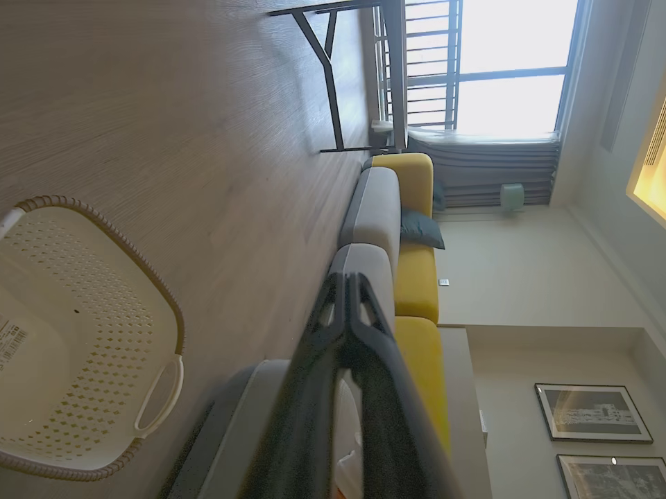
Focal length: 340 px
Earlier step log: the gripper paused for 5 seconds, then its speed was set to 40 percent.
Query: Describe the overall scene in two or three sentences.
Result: The photo shows a living room turned on its side, with a dark gripper reaching in over a grey and yellow sofa. A cream perforated basket sits on the brown wood-look floor, and a table with dark legs stands near a bright window with grey curtains. Framed pictures hang on the pale wall.
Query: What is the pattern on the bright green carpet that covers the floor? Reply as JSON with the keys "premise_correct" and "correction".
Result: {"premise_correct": false, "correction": "The floor is not covered by a bright green carpet; it is a bare brown wood-look floor."}
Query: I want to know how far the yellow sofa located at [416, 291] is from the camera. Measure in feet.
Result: Roughly 8.1ft
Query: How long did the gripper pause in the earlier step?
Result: 5 seconds
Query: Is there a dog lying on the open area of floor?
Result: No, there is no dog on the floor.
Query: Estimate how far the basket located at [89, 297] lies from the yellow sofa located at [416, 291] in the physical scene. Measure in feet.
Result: Roughly 7.2ft
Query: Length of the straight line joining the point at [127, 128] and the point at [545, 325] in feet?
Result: Roughly 9.7ft
